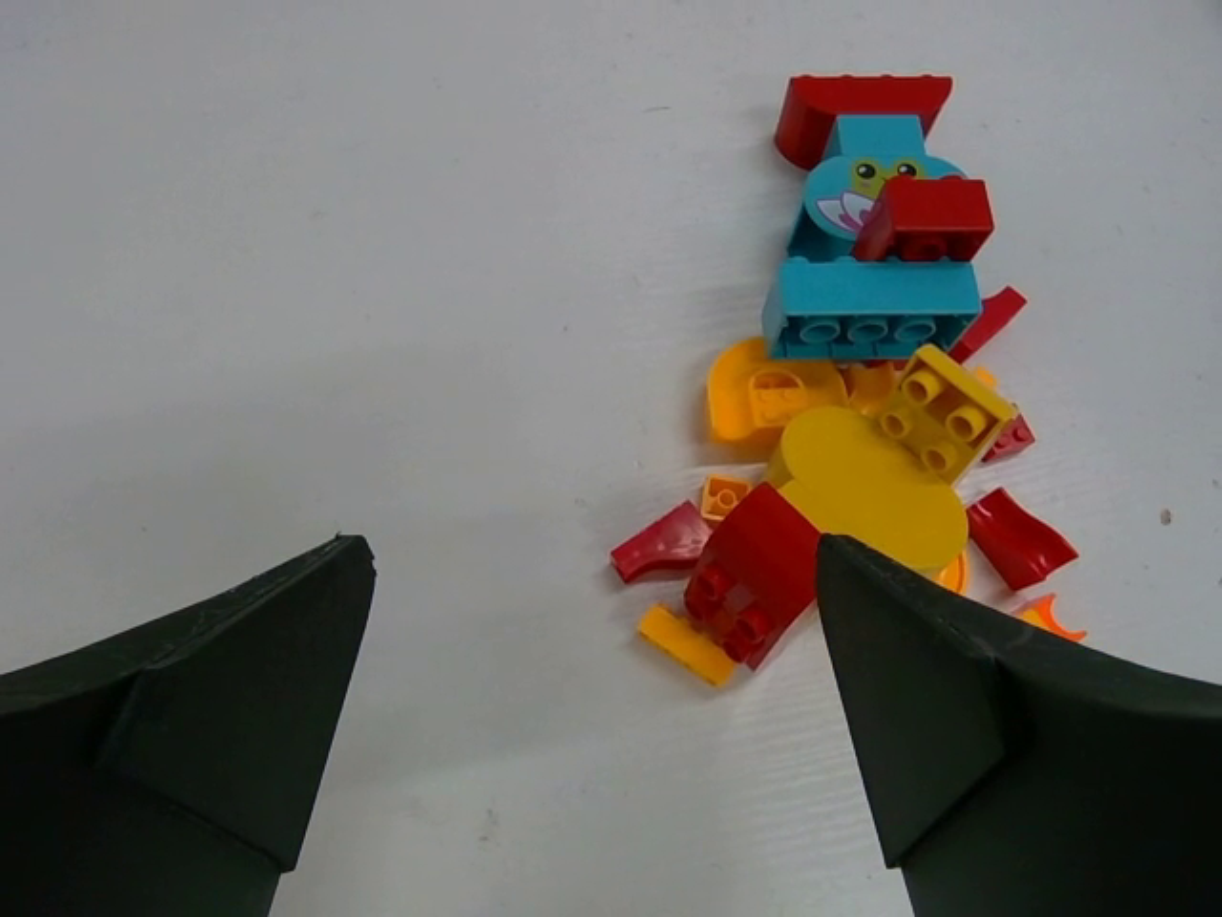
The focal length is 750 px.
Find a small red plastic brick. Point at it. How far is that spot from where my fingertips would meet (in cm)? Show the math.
Where the fingertips would meet: at (587, 550), depth ≈ 14.9 cm
Small red plastic brick: at (1020, 545), depth ≈ 24.6 cm
Forward = object depth - fingertip depth = 24.6 - 14.9 = 9.7 cm
Right of the fingertips ≈ 14.0 cm
Down from the fingertips ≈ 0.9 cm
Total distance = sqrt(forward^2 + right^2 + down^2) = sqrt(9.7^2 + 14.0^2 + 0.9^2) = 17.1 cm
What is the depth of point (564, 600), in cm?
25.1
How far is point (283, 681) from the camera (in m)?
0.11
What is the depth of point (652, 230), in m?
0.30
